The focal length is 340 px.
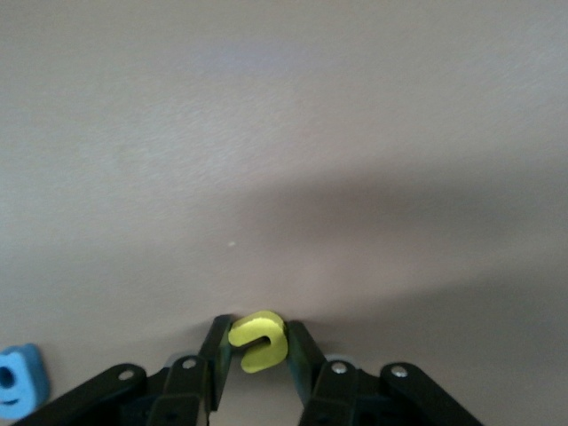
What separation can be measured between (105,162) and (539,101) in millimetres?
185

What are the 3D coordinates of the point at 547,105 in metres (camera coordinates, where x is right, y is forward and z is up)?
(0.104, 0.136, 0.044)

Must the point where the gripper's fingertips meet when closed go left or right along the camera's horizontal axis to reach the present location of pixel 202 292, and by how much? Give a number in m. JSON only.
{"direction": "left", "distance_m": 0.027}

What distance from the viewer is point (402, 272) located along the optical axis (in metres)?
0.15

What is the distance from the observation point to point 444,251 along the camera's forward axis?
146 mm

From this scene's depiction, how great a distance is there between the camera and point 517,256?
0.472 ft

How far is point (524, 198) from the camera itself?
141 millimetres

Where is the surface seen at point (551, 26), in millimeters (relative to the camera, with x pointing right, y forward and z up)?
(103, 133, 73)

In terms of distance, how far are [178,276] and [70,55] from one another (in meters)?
0.11

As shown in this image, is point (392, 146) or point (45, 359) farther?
point (45, 359)

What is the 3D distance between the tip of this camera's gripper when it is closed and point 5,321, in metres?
0.13

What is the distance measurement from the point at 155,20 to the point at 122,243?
99 mm

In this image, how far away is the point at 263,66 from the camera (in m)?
0.14

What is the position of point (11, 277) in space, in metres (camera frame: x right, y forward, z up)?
(-0.133, 0.165, -0.030)

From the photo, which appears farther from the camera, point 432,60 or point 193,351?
point 193,351

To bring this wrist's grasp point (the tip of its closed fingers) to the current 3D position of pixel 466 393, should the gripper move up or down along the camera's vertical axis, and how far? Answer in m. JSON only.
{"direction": "down", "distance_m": 0.021}

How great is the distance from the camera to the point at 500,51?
0.14 metres

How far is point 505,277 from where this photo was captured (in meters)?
0.14

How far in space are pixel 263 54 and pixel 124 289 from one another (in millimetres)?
123

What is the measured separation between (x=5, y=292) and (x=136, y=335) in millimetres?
68

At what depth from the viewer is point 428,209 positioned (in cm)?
14.5

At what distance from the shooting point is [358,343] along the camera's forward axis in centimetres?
15.4

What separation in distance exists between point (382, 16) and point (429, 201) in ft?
0.26

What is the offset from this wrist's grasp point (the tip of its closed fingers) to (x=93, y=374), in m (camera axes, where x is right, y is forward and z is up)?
(-0.084, 0.003, -0.019)
